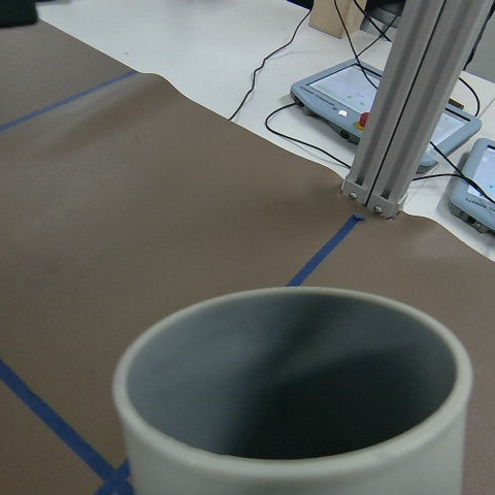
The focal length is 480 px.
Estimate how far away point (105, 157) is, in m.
0.557
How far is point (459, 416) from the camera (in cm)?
10.4
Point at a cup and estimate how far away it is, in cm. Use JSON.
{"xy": [285, 391], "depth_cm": 15.6}
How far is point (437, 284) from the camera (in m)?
0.481
